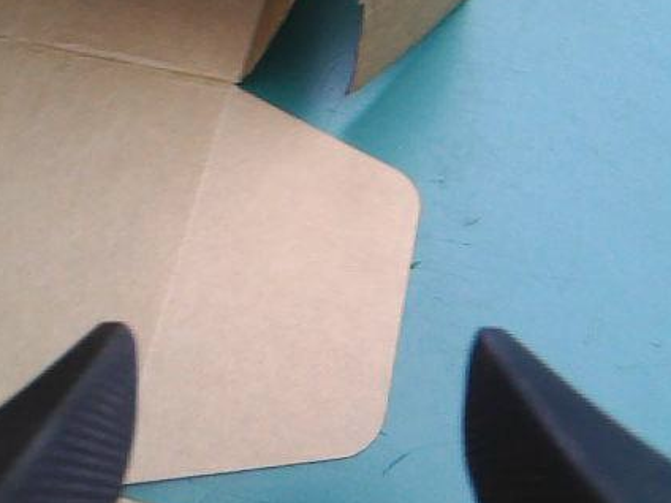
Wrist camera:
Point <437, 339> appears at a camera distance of 33 cm.
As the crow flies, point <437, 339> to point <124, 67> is 19 cm.
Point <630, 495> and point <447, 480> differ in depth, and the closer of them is point <630, 495>.
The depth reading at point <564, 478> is 9 cm.
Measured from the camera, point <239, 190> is 34 cm away.
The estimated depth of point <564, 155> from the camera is 36 cm.
